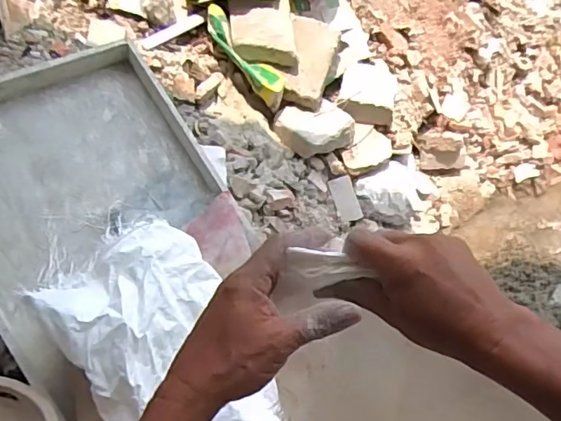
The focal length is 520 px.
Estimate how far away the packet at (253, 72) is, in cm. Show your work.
Edge pixels: (207, 15), (282, 97)
Real size ≈ 36.6 cm
Size in pixels = √((282 - 207)² + (97 - 15)²) = 111 px
Depth = focal length · real size / size in pixels = 520 · 36.6 / 111 = 171.5 cm
